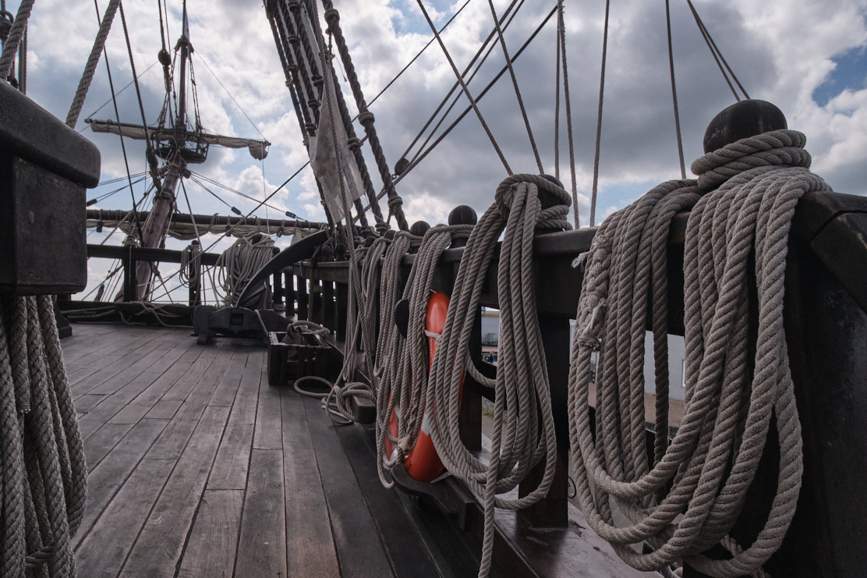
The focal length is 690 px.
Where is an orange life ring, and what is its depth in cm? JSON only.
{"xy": [425, 444], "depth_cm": 225.6}
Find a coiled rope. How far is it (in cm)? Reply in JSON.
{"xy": [516, 357], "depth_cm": 171.9}
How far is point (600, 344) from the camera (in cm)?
131.6
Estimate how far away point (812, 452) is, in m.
1.015
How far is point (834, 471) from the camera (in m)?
1.003
